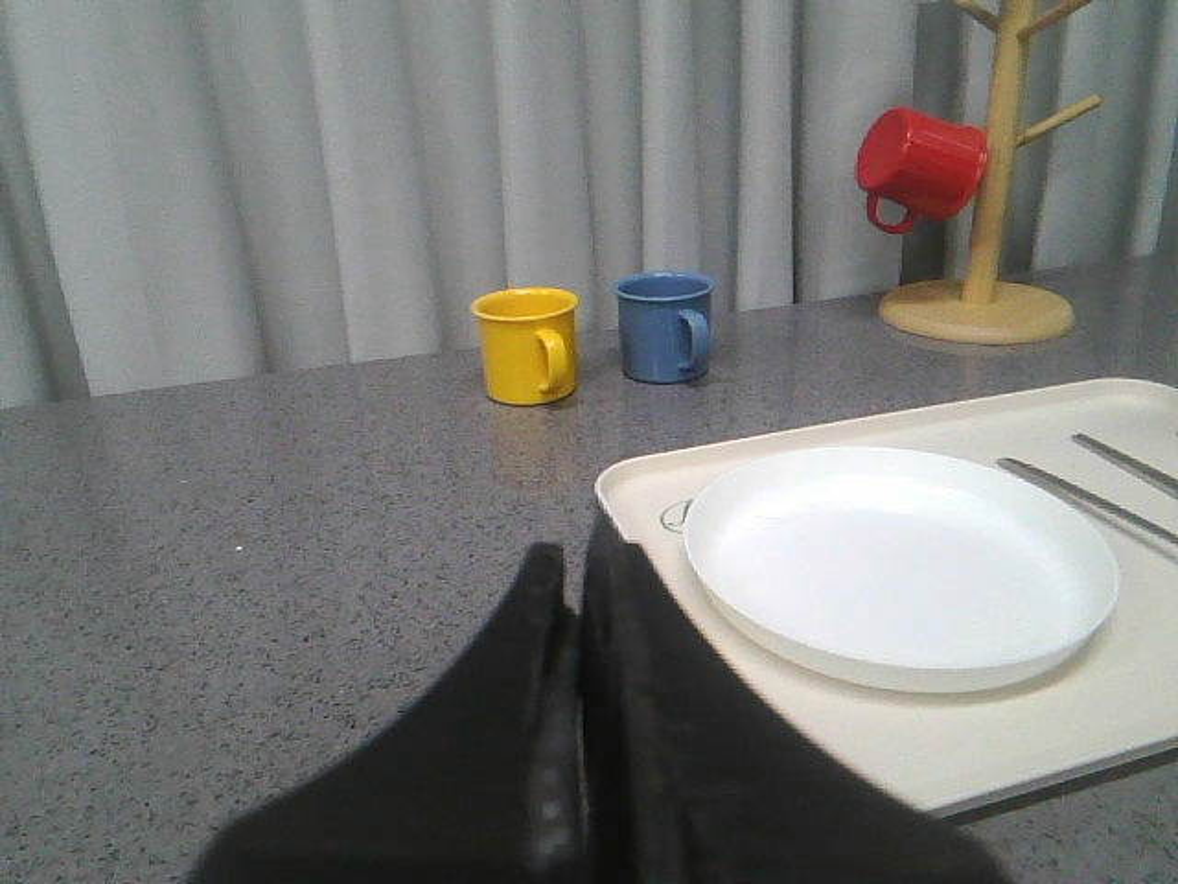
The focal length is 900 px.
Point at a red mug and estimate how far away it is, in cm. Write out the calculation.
Position in the image: (923, 161)
Edge pixels: (901, 233), (934, 116)
Span in pixels = sqrt((934 - 901)^2 + (233 - 116)^2) = 122 px
Physical span: about 9.0 cm
Distance from the camera = focal length * physical span / span in pixels = 900 * 9.0 / 122 = 66.4 cm
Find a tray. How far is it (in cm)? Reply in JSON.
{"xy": [950, 754], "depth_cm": 31.5}
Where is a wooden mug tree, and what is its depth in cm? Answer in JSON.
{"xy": [976, 312], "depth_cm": 74.8}
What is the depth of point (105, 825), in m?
0.309
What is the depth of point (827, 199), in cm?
82.1
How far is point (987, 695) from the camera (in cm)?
34.0
